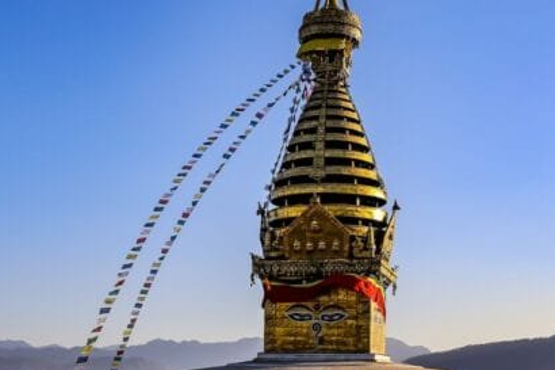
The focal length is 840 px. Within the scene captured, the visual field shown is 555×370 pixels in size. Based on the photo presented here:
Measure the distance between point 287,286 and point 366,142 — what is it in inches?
238

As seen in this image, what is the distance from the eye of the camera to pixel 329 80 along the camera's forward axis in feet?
101

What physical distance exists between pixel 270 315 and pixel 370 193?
17.3ft

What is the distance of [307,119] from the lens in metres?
29.7

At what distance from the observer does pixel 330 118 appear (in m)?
29.5

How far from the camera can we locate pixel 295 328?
26520 mm

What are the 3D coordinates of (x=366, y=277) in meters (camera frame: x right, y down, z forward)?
(2.82, 2.92, 26.48)

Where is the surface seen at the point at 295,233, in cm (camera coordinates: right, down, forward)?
(60, 158, 2713)

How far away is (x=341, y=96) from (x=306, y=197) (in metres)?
4.37

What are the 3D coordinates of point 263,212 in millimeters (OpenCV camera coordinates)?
(-468, 927, 28759)

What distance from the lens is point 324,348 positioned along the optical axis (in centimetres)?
2616

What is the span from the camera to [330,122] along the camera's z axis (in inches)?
1154

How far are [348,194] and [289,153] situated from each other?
2.80m

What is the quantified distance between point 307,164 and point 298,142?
41.1 inches

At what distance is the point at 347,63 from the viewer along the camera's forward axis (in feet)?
102

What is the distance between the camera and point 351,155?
93.7 feet

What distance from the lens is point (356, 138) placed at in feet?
95.7

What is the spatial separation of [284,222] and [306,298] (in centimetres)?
290
